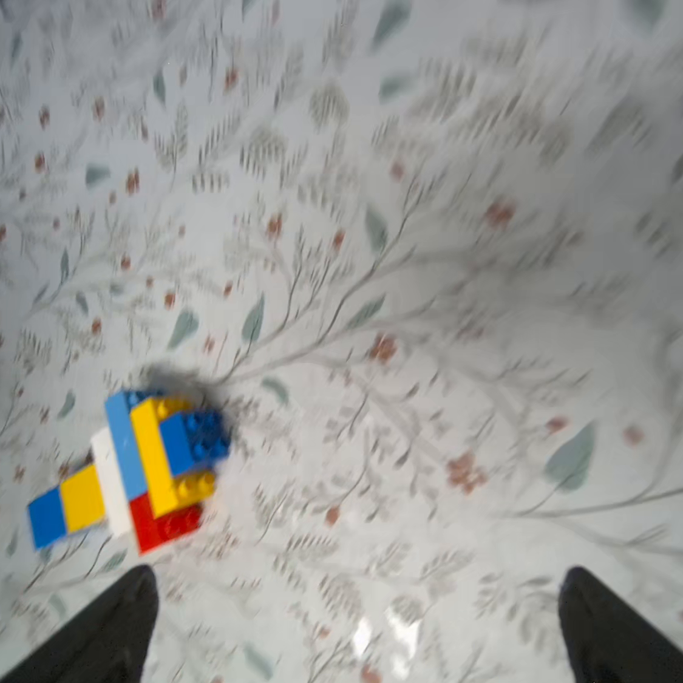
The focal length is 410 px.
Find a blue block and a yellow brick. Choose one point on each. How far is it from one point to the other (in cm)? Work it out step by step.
Blue block: at (46, 510), depth ≈ 28.5 cm
Yellow brick: at (82, 501), depth ≈ 27.0 cm
Difference across the image ≈ 3.7 cm
Depth difference = 28.5 − 27.0 = 1.5 cm
Total distance = √(difference across the image² + depth difference²) = √(3.7² + 1.5²) = 4.0 cm
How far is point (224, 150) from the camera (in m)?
0.294
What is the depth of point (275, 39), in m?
0.287
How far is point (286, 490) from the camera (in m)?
0.248
